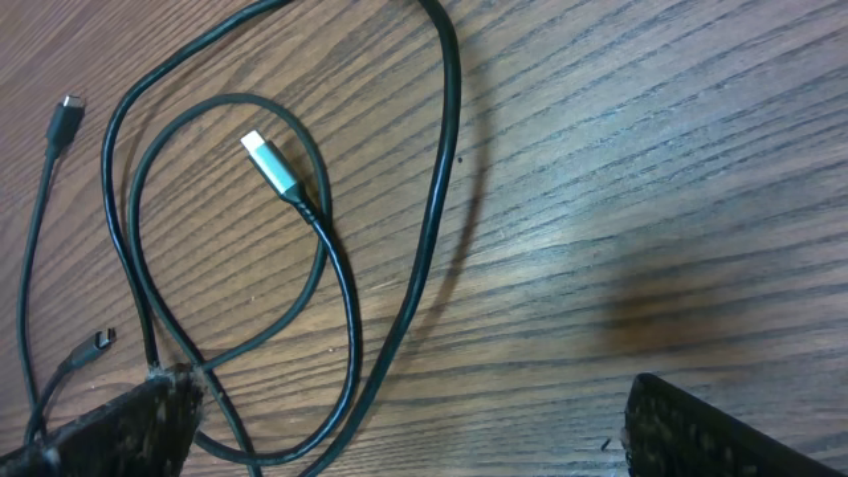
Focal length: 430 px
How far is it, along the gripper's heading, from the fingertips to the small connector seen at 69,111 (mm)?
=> 179 mm
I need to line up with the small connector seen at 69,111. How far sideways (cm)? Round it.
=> 20 cm left
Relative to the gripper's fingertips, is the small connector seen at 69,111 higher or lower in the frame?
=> higher
